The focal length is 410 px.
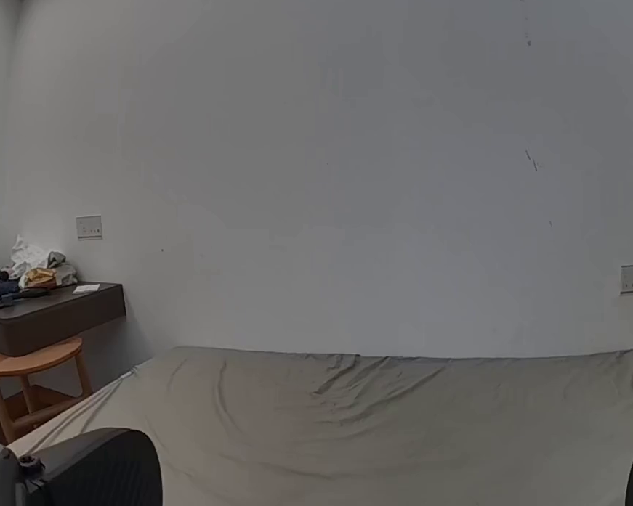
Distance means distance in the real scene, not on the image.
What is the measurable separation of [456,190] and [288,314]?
716 millimetres

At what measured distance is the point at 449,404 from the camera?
1.012 m

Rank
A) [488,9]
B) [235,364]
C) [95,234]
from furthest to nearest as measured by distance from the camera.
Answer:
[95,234] > [235,364] > [488,9]

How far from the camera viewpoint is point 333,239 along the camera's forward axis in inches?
54.22

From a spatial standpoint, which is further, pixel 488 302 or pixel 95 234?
pixel 95 234

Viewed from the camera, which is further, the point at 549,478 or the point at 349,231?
the point at 349,231

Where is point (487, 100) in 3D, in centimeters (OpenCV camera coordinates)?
(52.4, -48.2, 115.9)

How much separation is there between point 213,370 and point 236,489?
25.49 inches

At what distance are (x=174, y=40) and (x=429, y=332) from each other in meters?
1.479

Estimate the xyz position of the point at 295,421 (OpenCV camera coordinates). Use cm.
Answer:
(-6.5, 43.0, 101.4)

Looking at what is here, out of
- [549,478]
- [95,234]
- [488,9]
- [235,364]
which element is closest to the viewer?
[549,478]

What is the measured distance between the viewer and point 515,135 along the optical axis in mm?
1145

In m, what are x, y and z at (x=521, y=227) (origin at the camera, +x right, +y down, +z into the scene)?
(0.636, -0.076, 1.179)

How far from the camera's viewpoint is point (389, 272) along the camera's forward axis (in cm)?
133.3

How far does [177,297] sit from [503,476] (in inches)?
52.28

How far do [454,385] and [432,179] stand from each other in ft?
2.085

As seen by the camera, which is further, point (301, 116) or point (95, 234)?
point (95, 234)

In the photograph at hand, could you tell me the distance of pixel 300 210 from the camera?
55.19 inches

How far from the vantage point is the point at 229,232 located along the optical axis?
1501mm

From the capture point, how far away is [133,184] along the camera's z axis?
1620mm

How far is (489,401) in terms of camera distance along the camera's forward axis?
99.2 cm

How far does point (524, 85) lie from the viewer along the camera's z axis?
111.2 centimetres

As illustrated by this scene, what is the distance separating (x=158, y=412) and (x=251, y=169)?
0.849m
